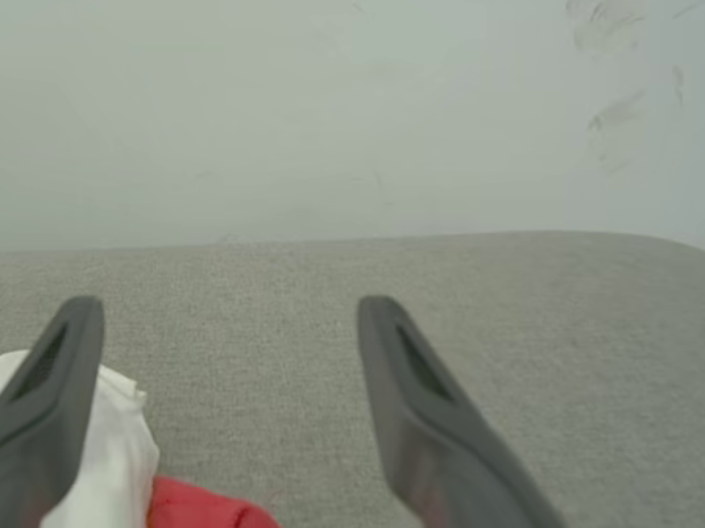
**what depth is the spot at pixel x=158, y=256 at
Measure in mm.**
397 mm.

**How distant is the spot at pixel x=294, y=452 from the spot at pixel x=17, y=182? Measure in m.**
0.440 m.

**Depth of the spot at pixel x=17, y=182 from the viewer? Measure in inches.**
21.6 in.

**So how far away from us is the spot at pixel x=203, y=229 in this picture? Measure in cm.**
60.3 cm.

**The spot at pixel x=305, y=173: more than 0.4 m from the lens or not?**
Yes.

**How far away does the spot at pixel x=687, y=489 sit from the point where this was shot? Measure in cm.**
25.7 cm.

